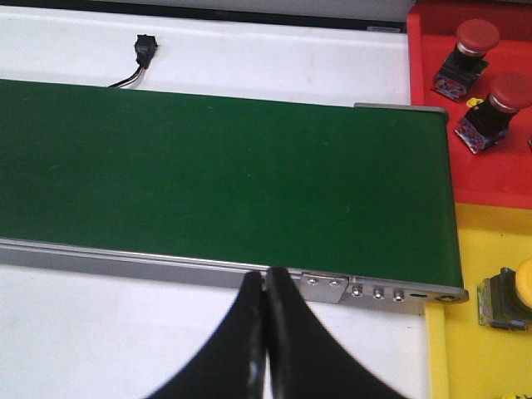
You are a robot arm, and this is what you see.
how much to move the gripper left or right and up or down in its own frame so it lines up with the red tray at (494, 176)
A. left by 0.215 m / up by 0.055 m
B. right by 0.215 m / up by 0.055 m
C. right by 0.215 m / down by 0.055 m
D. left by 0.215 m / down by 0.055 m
C
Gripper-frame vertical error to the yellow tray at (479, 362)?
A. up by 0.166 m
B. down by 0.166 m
B
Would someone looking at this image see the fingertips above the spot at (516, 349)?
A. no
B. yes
B
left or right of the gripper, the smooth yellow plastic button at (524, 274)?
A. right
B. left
A
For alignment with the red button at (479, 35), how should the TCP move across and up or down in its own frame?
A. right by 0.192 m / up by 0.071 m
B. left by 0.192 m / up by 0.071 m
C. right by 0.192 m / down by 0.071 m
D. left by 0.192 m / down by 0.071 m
A
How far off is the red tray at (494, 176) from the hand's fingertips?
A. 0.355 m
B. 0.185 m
A
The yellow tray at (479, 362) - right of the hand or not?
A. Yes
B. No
A
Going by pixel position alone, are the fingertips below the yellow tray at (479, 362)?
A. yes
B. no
B
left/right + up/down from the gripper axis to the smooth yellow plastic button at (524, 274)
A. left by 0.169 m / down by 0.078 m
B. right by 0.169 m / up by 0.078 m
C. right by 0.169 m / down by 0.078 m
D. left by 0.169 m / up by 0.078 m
C
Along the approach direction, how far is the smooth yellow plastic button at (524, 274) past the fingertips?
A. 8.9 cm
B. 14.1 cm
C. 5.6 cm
B
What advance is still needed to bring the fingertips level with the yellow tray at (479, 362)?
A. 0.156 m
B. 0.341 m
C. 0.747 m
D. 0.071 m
A
